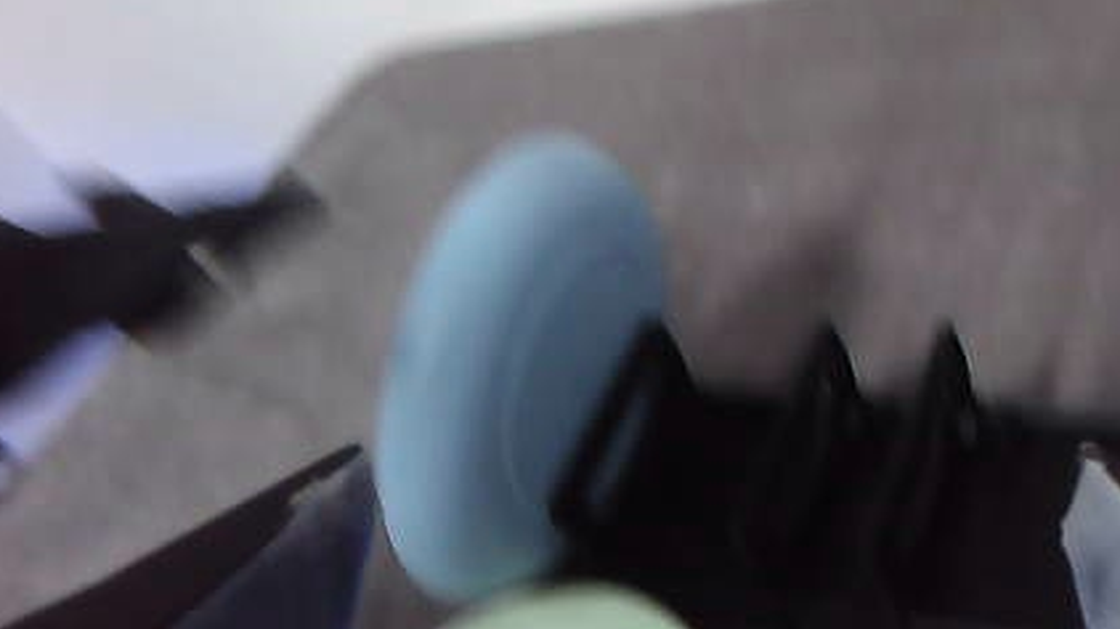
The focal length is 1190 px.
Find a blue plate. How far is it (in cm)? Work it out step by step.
Location: (518, 356)
Opposite edges: (418, 581), (597, 150)
Apparent size = sqrt((597 - 418)^2 + (581 - 150)^2) = 467 px
Actual size ≈ 18.4 cm
Distance = focal length * actual size / apparent size = 1190 * 18.4 / 467 = 46.9 cm
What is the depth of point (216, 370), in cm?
82.7
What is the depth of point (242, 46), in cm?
114.5
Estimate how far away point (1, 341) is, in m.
0.37
